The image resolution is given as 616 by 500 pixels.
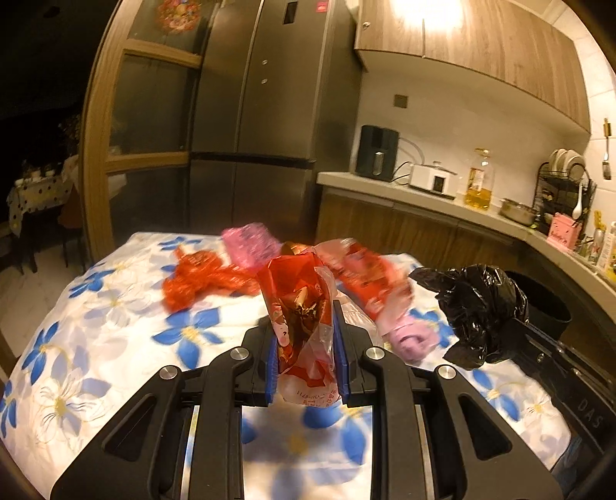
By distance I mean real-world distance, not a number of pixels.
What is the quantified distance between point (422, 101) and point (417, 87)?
0.345 ft

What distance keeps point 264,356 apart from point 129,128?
4.176 feet

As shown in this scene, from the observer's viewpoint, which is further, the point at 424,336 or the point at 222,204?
the point at 222,204

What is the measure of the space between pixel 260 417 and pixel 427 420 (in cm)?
16.7

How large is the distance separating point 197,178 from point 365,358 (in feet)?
4.222

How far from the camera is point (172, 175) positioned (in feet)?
3.817

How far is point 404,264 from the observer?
58.7 centimetres

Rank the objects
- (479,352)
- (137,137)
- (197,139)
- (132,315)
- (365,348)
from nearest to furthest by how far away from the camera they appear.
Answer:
(365,348) < (479,352) < (132,315) < (137,137) < (197,139)

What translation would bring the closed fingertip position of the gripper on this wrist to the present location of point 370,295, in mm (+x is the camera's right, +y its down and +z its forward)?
(73, 15, 130)

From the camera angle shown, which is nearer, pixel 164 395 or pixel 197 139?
pixel 164 395

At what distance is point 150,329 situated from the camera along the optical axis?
0.759 feet

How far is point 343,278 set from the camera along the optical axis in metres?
0.266

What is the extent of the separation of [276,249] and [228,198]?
0.778 metres

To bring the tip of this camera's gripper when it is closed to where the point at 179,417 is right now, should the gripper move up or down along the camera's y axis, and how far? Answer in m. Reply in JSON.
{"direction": "down", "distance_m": 0.017}

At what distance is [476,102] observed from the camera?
98.4 cm

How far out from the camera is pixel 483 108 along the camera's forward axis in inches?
38.47

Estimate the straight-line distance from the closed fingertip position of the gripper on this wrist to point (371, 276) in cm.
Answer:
16.8

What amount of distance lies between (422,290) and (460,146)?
1.219 m

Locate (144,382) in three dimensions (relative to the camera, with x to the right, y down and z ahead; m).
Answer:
(-0.157, 0.127, 0.165)

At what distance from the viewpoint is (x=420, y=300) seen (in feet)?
1.383

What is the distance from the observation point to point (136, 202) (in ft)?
3.240

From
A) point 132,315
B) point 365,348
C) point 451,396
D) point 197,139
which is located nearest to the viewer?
point 451,396

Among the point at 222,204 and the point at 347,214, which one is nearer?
the point at 347,214

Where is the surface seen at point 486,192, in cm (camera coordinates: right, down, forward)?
(97.1, -32.2, 98.7)

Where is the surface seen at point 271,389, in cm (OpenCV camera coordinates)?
(-1.2, 4.5, 6.8)

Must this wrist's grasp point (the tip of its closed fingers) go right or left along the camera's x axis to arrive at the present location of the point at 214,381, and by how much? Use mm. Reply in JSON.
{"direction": "left", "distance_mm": 29}

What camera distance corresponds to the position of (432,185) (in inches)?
40.11
